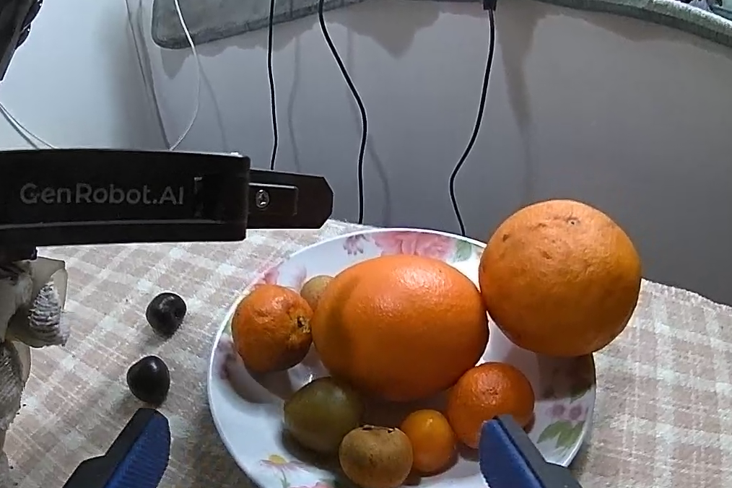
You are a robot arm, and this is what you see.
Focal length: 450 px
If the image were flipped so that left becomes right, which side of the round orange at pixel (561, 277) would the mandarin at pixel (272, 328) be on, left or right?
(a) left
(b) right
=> b
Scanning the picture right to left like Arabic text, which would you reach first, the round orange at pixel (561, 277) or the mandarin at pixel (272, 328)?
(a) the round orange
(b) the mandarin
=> a
